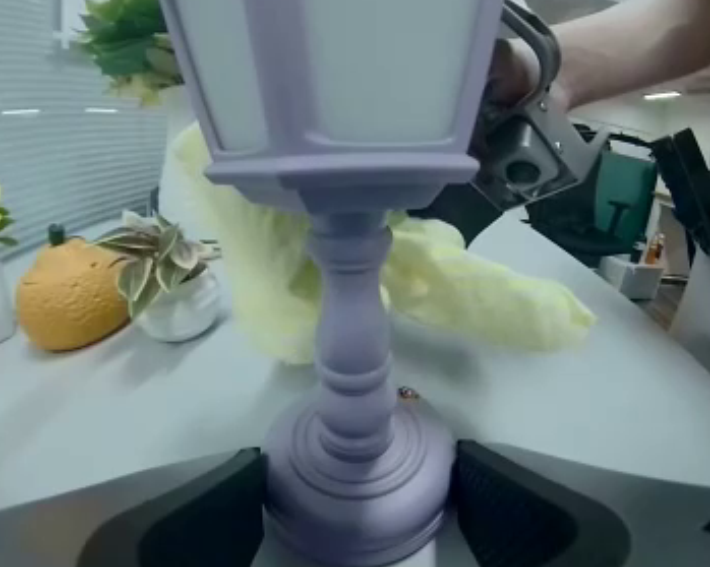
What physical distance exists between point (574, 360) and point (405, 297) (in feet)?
0.45

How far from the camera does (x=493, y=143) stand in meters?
0.15

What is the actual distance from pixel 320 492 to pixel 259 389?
0.09 m

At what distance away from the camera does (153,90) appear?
29.6 centimetres

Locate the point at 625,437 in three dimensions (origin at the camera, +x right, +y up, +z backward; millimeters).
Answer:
(130, -74, -108)

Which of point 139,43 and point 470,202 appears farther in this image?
point 139,43

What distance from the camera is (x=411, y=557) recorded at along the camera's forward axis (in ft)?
0.26

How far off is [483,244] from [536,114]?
268 millimetres

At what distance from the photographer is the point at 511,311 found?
97 millimetres

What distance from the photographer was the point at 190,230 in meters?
0.33

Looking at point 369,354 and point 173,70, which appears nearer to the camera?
point 369,354

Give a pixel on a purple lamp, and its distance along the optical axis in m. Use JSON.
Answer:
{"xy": [344, 78], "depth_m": 0.035}

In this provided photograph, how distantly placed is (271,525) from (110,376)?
14.1 cm

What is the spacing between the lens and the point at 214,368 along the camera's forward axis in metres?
0.17

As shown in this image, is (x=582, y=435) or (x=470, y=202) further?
(x=470, y=202)

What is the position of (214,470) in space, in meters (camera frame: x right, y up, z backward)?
(-0.036, -0.047, -0.067)

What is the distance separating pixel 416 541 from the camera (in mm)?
78

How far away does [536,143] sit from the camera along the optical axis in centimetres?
13.0
